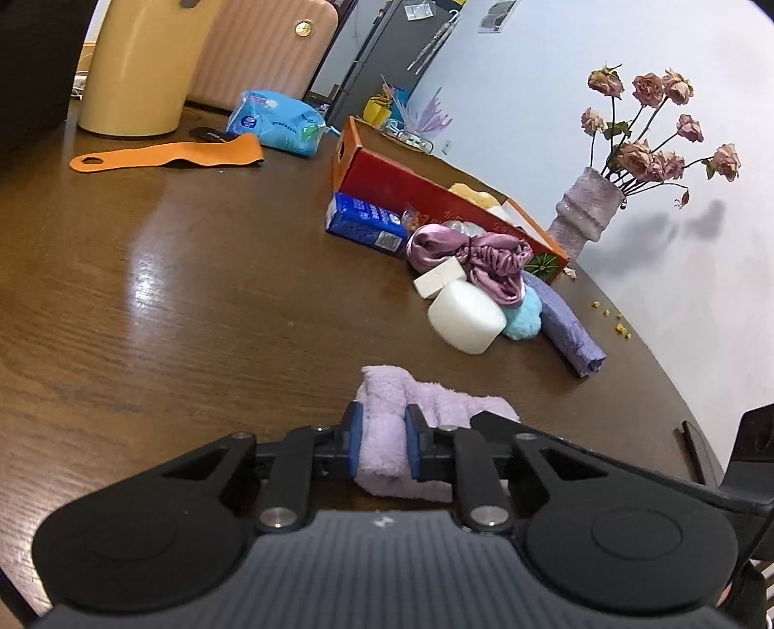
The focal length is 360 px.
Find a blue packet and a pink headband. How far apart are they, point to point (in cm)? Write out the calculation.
Blue packet: pixel (353, 219), depth ≈ 31.8 cm
Pink headband: pixel (493, 261), depth ≈ 31.7 cm
Gap across the image ≈ 13.3 cm
Depth gap = 31.8 - 31.7 = 0.1 cm
Total distance = sqrt(gap across the image^2 + depth gap^2) = sqrt(13.3^2 + 0.1^2) = 13.3 cm
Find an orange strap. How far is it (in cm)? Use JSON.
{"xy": [243, 151], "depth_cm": 36.2}
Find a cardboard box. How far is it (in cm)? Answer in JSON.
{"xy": [375, 169], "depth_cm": 34.9}
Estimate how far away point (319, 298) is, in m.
0.246
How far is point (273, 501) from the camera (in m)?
0.064
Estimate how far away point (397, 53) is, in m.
2.399
